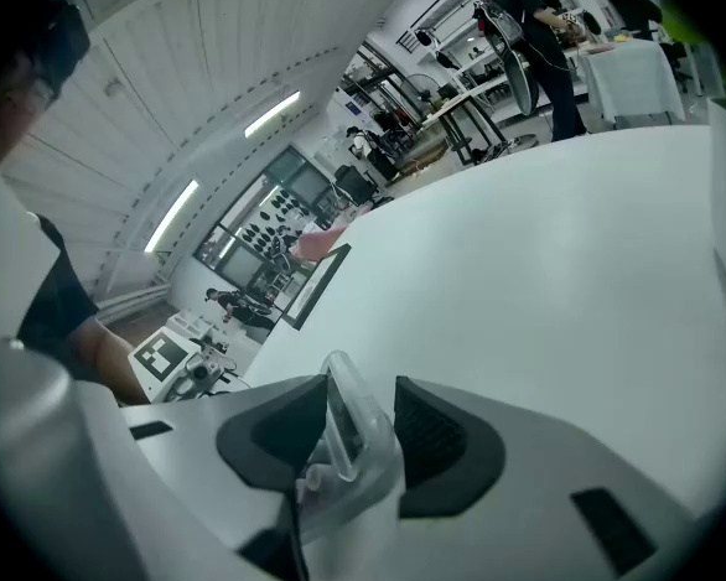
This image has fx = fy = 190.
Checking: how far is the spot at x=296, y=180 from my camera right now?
The depth is 4.13 m.
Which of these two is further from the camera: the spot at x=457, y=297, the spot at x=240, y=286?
Farther: the spot at x=240, y=286
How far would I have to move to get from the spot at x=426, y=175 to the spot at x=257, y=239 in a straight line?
Straight line: 3.83 m.
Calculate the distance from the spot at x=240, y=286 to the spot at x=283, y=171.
About 2.97 m apart.
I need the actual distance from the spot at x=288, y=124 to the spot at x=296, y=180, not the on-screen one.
About 1.43 m.
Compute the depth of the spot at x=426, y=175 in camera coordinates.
The spot at x=426, y=175 sits about 2.75 m away.
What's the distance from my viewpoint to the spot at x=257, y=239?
Maybe 3.97 m.
